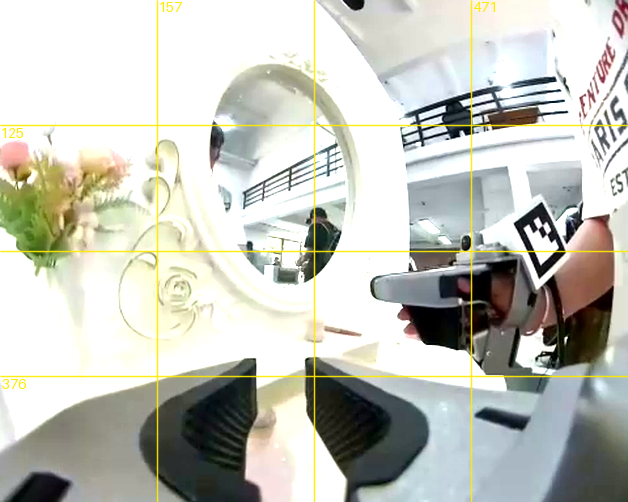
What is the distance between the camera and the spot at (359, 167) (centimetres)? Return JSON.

{"result_cm": 61.5}

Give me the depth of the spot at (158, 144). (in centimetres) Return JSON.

{"result_cm": 22.2}

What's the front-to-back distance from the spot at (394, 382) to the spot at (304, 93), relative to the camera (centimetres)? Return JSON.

{"result_cm": 45.0}

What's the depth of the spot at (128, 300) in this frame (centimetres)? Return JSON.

{"result_cm": 19.3}

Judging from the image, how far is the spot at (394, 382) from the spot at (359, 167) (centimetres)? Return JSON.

{"result_cm": 64.4}

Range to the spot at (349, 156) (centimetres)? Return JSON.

{"result_cm": 62.0}

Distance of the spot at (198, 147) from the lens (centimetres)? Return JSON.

{"result_cm": 26.4}

